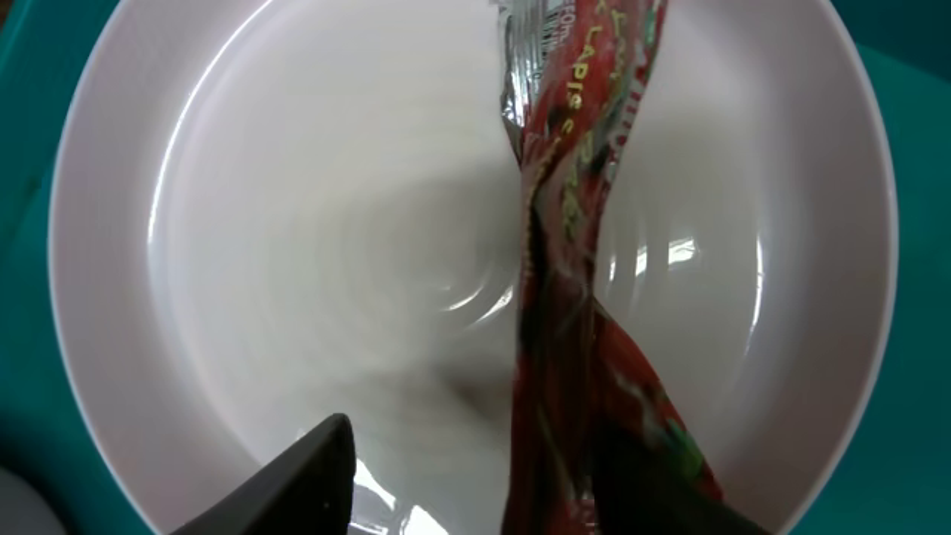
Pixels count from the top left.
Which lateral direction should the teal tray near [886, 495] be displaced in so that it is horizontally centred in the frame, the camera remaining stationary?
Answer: left
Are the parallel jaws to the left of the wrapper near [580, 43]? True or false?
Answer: true
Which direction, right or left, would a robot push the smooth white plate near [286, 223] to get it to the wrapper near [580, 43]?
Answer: right
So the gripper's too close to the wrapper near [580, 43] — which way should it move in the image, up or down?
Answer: down
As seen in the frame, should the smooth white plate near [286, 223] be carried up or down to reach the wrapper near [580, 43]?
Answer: up
